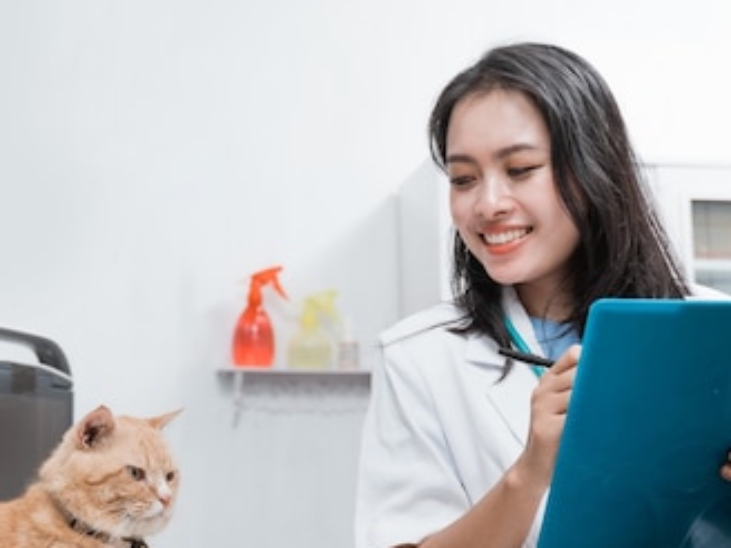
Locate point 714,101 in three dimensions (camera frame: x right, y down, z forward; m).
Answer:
(0.99, -0.49, 3.27)

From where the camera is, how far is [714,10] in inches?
131

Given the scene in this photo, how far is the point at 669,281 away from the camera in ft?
4.21

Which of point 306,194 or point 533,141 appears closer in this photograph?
point 533,141

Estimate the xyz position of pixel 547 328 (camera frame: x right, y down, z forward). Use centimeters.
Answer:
(21, 6, 129)

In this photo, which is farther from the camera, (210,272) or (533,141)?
(210,272)

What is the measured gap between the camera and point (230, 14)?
9.81 ft

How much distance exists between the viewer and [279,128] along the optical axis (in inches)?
117

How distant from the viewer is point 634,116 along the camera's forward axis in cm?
320

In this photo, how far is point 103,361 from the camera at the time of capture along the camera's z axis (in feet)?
9.05

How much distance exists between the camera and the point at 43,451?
5.35ft

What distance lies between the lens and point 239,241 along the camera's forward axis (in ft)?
9.52

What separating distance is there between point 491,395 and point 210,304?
5.78 feet

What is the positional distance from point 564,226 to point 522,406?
206 mm

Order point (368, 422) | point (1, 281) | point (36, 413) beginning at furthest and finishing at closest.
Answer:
point (1, 281) > point (36, 413) > point (368, 422)

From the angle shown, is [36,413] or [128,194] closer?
[36,413]

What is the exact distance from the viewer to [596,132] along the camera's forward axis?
1.25 metres

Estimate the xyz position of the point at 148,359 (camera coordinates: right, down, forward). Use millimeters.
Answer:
(-555, 219, 2791)

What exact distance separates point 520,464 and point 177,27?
2.26 m

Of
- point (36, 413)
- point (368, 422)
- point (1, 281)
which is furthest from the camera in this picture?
point (1, 281)

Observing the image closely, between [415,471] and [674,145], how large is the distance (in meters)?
2.32

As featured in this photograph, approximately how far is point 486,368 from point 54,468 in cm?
51

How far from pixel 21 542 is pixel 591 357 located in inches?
17.2
